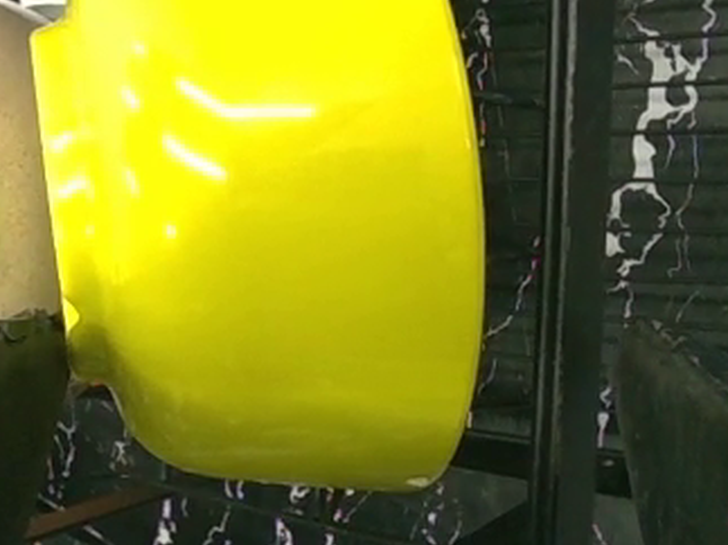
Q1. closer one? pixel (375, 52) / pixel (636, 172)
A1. It looks like pixel (375, 52) is nearer.

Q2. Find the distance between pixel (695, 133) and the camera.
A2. That's 36.8cm.

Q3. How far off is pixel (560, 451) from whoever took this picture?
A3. Approximately 14.9cm.

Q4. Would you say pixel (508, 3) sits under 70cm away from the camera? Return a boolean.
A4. true

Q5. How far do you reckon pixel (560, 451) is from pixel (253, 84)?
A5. 7.1cm or so.

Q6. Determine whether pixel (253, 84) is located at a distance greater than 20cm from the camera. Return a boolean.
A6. false

